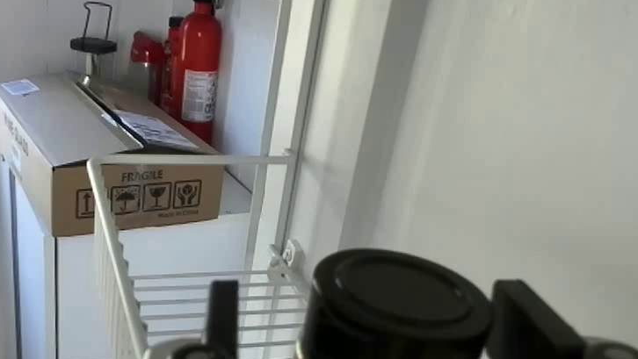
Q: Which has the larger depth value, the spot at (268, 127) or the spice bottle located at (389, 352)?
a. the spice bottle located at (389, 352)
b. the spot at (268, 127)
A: b.
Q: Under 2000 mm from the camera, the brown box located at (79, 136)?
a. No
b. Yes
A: b.
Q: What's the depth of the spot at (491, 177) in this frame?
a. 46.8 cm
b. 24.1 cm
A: b.
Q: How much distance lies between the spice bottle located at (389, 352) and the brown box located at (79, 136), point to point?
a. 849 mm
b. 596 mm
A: a.
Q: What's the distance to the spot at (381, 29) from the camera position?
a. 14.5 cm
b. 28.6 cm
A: b.
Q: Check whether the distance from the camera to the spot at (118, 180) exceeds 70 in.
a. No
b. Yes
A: a.
